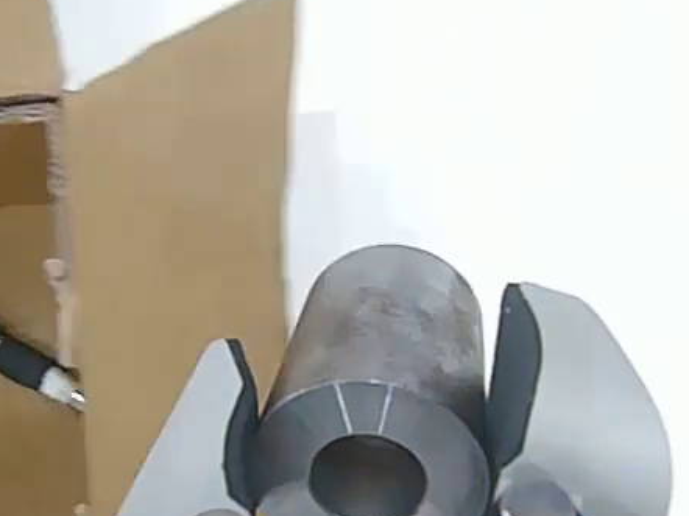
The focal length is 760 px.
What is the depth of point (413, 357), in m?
0.11
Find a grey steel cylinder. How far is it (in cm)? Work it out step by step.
Location: (368, 441)
Edges: (267, 406), (482, 406)
Size in pixels = 482 - 267 = 215 px
True size ≈ 3.1 cm
Depth = focal length * true size / size in pixels = 760 * 3.1 / 215 = 11.0 cm
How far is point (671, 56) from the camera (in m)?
0.39
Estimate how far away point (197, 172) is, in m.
0.24
